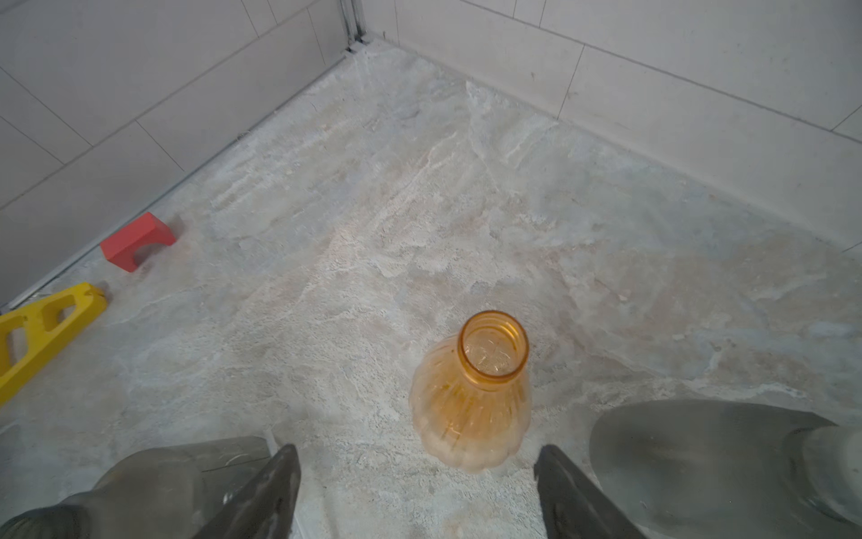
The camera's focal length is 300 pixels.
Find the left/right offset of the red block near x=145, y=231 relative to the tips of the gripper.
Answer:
left: 324 millimeters
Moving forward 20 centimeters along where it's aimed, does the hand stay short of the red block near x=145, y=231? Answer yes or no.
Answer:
yes
